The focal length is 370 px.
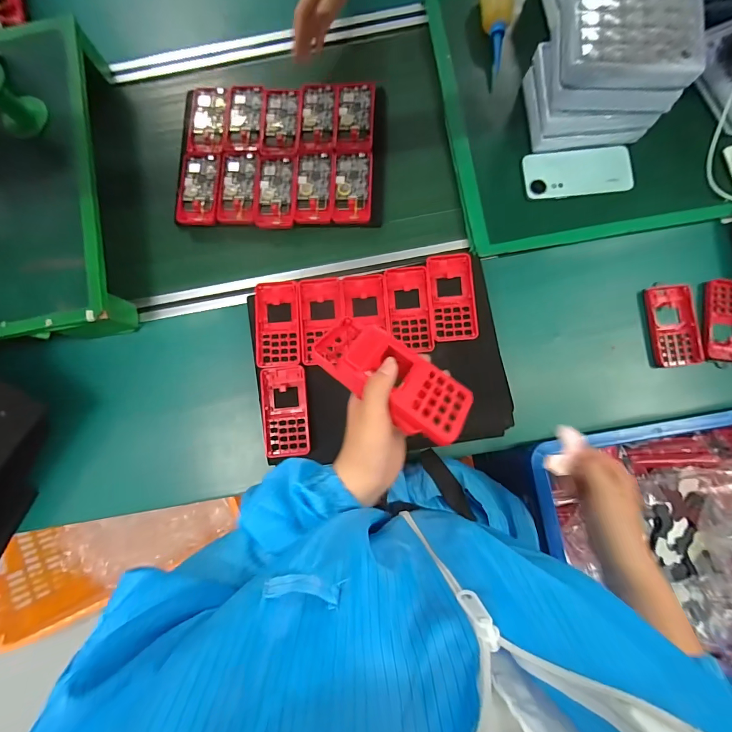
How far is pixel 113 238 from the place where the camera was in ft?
1.973

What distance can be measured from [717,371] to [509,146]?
47.2cm

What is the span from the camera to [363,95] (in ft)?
2.025

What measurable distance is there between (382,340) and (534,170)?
0.444 metres

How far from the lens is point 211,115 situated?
627mm

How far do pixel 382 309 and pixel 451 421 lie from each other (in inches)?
9.42

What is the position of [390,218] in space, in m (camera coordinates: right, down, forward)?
(0.040, -0.245, 0.611)

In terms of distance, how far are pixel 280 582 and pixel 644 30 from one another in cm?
70.4

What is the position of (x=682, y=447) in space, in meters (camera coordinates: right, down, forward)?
(0.469, 0.121, 0.545)

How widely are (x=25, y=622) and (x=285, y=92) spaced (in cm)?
135.8

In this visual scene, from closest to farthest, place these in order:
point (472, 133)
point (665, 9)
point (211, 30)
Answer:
point (665, 9) < point (472, 133) < point (211, 30)

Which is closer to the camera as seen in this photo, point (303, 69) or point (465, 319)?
point (465, 319)

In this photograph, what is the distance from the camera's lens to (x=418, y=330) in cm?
52.4

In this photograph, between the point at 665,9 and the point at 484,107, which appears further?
the point at 484,107

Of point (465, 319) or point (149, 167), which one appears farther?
point (149, 167)

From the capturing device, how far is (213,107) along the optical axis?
626 millimetres

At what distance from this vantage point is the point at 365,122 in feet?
2.002

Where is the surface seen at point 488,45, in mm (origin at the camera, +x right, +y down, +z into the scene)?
(202, -528, 607)

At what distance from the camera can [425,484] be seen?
44.4cm

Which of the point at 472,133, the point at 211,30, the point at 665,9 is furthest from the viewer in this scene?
the point at 211,30

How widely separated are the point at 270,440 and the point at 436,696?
1.286ft

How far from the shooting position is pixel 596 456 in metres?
0.387

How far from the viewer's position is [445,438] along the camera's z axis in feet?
1.040
